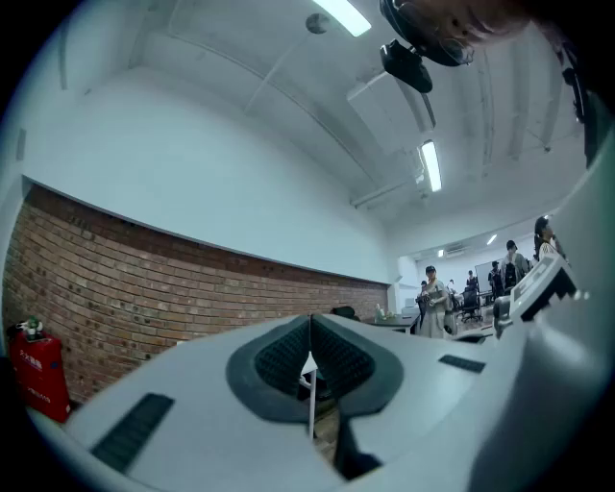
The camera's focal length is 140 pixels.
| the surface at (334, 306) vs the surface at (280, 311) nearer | The surface at (280, 311) |
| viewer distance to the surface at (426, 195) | 211 cm |
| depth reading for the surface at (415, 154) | 141 cm |
